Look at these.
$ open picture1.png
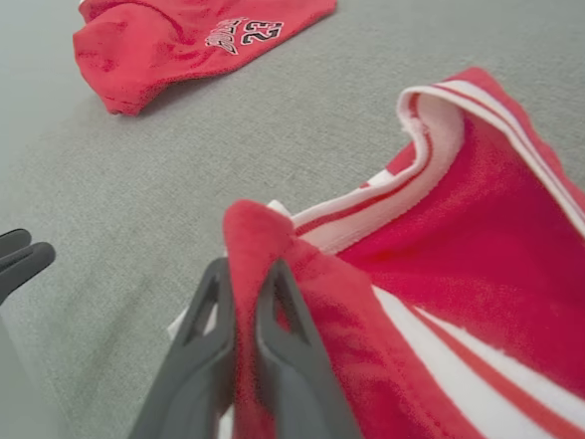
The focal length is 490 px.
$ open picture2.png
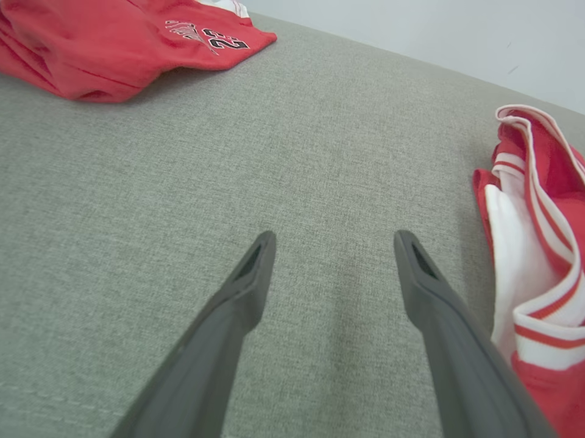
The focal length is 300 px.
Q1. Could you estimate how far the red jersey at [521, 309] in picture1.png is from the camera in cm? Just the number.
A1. 14.5

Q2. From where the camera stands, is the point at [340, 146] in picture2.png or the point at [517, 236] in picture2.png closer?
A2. point at [517, 236] in picture2.png

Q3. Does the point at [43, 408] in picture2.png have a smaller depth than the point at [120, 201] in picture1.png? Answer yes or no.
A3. Yes

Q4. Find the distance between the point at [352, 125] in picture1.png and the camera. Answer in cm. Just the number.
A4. 26.4

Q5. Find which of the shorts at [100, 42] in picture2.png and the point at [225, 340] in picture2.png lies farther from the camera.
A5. shorts at [100, 42] in picture2.png

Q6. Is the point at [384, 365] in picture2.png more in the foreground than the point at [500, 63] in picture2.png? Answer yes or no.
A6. Yes

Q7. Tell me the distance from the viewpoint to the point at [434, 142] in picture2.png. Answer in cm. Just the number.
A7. 20.2

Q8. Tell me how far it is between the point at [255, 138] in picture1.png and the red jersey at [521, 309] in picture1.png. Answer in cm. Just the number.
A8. 18.4

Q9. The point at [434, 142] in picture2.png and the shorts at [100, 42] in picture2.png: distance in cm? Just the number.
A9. 21.6

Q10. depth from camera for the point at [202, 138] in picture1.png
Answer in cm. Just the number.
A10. 30.7

